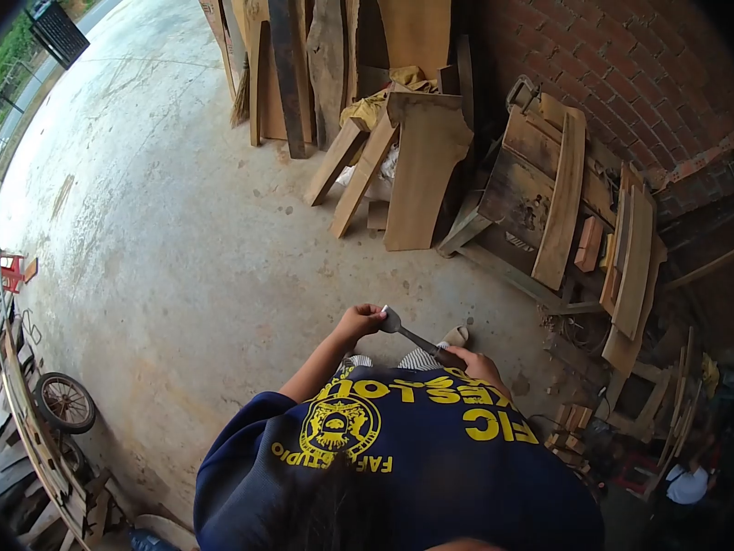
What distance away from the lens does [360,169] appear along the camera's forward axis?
1.14m

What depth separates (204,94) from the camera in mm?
1620

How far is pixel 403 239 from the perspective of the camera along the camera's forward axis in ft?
4.61

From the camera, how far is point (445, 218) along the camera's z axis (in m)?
1.40

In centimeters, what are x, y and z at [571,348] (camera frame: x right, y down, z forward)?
(127.3, 44.7, 136.6)

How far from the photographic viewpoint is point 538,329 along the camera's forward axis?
1424mm

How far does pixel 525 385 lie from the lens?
1417 mm

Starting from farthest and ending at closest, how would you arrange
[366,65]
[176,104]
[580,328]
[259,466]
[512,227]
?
[176,104], [580,328], [366,65], [512,227], [259,466]

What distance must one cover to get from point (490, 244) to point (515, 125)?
649mm

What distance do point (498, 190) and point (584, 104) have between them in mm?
927

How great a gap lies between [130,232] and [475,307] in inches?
90.76

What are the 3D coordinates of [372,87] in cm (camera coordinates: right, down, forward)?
(3.2, -93.3, 117.7)

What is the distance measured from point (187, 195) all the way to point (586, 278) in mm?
2078

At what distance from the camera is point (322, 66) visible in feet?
3.30

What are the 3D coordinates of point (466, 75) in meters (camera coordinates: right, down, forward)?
(0.459, -0.903, 0.981)

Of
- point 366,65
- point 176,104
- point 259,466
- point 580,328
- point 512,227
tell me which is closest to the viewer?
point 259,466

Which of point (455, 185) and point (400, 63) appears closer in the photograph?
point (400, 63)

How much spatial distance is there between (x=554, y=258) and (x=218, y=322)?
61.42 inches

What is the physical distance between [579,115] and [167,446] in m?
2.76

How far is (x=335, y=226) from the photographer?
1.40 metres

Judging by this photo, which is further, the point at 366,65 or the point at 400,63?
the point at 366,65

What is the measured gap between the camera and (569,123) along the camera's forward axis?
0.72 meters

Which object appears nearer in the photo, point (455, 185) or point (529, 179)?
point (529, 179)
